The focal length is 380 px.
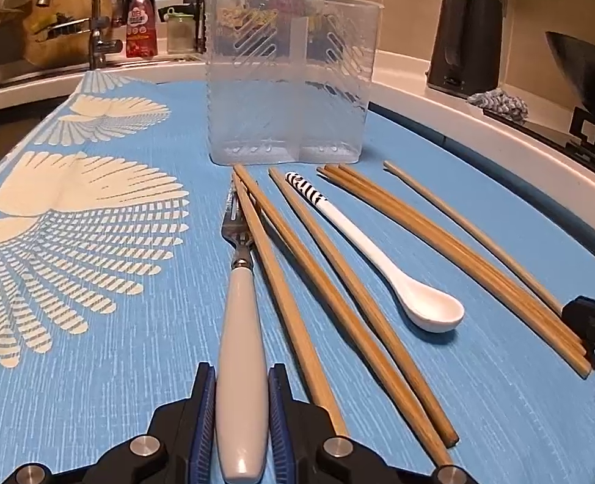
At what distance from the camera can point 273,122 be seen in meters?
0.31

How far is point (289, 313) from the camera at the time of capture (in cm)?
15.0

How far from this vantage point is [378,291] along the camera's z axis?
17.9 centimetres

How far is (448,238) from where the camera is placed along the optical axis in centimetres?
22.9

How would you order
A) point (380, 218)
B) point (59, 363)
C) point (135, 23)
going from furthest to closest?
point (135, 23) → point (380, 218) → point (59, 363)

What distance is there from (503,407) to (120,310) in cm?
16.6

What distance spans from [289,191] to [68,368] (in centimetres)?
18.8

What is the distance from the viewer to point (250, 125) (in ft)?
1.01

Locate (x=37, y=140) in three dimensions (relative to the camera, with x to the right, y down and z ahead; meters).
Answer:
(-0.266, -0.116, 0.315)

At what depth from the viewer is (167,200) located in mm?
240

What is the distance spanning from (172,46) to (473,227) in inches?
46.29

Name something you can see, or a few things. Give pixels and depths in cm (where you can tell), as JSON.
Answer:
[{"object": "clear divided plastic holder", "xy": [289, 71]}, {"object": "sink faucet", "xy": [95, 8], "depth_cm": 84.5}, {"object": "fork", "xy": [241, 359], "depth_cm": 12.3}, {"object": "white spoon", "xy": [390, 269], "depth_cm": 18.4}, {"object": "blue patterned cloth", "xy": [58, 251], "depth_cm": 17.6}]

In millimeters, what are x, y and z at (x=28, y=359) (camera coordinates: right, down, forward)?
(-104, 44, 113)

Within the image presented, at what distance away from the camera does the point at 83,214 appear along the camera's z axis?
0.21 meters

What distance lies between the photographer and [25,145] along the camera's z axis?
29.9 cm

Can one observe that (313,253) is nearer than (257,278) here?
No

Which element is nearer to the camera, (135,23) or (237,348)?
(237,348)

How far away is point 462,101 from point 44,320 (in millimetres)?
712
